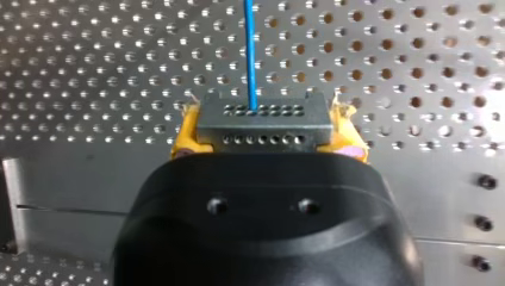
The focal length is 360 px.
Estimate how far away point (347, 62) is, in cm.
25.6
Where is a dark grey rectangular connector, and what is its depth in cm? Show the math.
Pixel: (290, 126)
Endpoints: (198, 122), (330, 122)
Size in the image = 330 - 198 = 132 px
True size ≈ 4.6 cm
Distance from the camera = focal length · true size / size in the image = 360 · 4.6 / 132 = 12.5 cm
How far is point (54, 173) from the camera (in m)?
0.340
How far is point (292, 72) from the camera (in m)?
0.267
